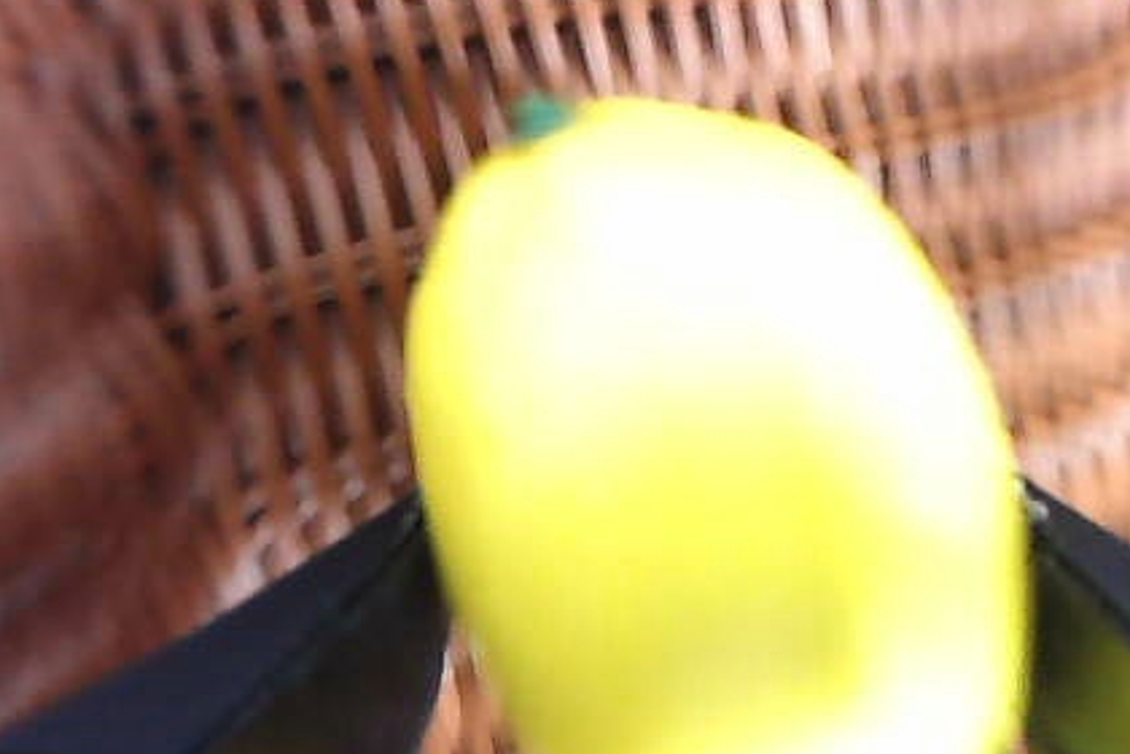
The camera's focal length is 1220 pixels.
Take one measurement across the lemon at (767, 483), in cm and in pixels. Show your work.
True size ≈ 5.1 cm
Edges: (453, 609), (995, 392)
Size in the image = √((995 - 453)² + (609 - 392)²) = 584 px
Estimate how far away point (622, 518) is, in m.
0.095
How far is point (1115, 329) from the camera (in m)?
0.168
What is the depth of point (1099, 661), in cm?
10.3
